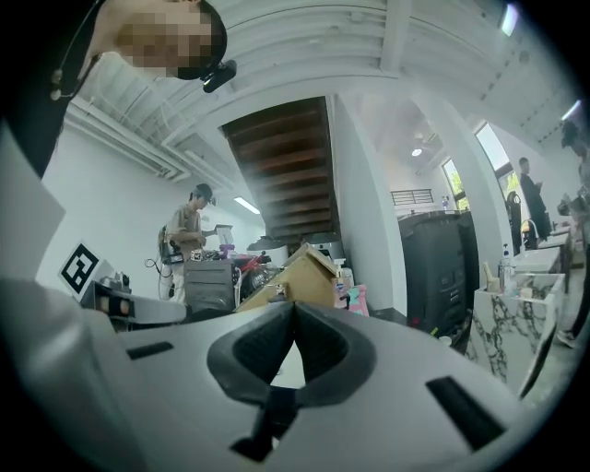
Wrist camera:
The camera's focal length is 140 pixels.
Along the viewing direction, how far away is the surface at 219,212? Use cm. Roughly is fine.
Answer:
290cm from the camera.
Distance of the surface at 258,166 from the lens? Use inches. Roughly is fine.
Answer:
Roughly 71in.
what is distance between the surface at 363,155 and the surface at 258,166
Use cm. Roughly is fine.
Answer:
Approximately 141cm.
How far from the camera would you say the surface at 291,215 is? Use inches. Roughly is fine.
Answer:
Its depth is about 99in.
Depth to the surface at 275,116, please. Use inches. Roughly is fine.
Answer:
About 52in from the camera.
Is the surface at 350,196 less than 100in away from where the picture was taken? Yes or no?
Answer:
yes
